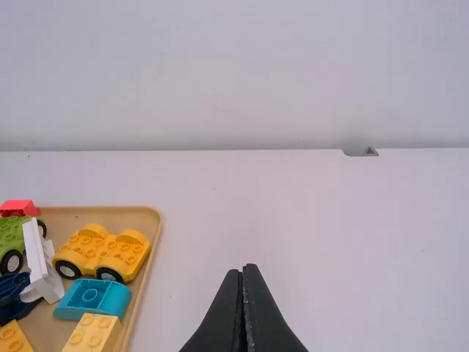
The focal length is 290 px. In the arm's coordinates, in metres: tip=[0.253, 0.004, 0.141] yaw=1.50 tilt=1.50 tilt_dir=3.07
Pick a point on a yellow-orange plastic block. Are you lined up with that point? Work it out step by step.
Yellow-orange plastic block: at (97, 331)
Spot straight below the gripper: below the image
Error right in the image: about -0.123 m
Error up in the image: about 0.079 m
Image right, in the arm's axes = (cos(yaw), sin(yaw)) = (cos(1.50), sin(1.50)) = (0.071, 0.997)
Image up, in the arm's axes = (-sin(yaw), cos(yaw)) = (-0.997, 0.071)
Move = error right * image right + error up * image up = -0.123 * (0.071, 0.997) + 0.079 * (-0.997, 0.071) = (-0.087, -0.117) m
New position = tip + move = (0.253, 0.004) + (-0.087, -0.117) = (0.166, -0.113) m
Length of the move = sqrt((-0.087)^2 + (-0.117)^2) = 0.146 m
Lined up (within 0.02 m)? 0.146 >= 0.02, so no
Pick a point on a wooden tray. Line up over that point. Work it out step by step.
Wooden tray: at (47, 333)
Spot straight below the gripper: below the image
Error right in the image: about -0.178 m
Error up in the image: about 0.090 m
Image right, in the arm's axes = (cos(yaw), sin(yaw)) = (cos(1.50), sin(1.50)) = (0.071, 0.997)
Image up, in the arm's axes = (-sin(yaw), cos(yaw)) = (-0.997, 0.071)
Move = error right * image right + error up * image up = -0.178 * (0.071, 0.997) + 0.090 * (-0.997, 0.071) = (-0.102, -0.171) m
New position = tip + move = (0.253, 0.004) + (-0.102, -0.171) = (0.151, -0.167) m
Length of the move = sqrt((-0.102)^2 + (-0.171)^2) = 0.199 m
Already lined up (within 0.02 m)? 0.199 >= 0.02, so no
